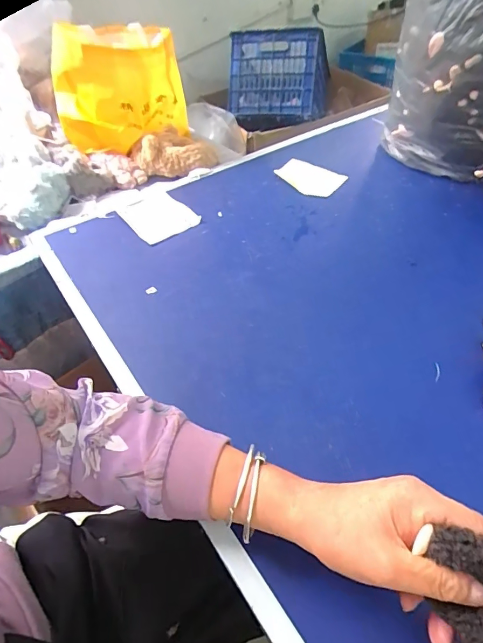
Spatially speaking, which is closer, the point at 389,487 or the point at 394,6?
the point at 389,487

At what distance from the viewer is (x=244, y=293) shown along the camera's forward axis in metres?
0.542

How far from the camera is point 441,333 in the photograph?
48.0 centimetres

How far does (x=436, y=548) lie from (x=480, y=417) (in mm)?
217

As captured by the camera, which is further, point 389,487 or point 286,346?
point 286,346

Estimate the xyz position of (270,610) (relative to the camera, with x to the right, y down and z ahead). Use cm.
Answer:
(2.2, 22.0, 30.5)

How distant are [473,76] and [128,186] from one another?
23.37 inches

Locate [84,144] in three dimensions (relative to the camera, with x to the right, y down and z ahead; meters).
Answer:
(-0.310, -0.350, 0.794)

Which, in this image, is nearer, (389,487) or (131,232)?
(389,487)

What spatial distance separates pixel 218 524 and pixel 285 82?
1568 mm

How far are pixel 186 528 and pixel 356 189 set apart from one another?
0.598 meters

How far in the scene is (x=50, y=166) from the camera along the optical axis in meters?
0.685

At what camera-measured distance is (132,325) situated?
50.5 centimetres

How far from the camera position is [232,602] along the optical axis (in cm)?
40.3

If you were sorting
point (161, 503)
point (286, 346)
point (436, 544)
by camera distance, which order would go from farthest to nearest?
point (286, 346)
point (161, 503)
point (436, 544)

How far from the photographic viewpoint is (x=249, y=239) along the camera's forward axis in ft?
2.022

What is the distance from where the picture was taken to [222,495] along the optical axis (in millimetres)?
305

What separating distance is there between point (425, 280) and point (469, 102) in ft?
1.075

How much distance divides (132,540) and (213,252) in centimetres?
38.4

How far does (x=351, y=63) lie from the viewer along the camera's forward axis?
1887mm

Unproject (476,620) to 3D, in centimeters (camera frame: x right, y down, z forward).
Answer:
(13.5, 17.1, 23.0)

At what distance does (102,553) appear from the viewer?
1.394 feet

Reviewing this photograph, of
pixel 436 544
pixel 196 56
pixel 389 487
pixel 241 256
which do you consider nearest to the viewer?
pixel 436 544
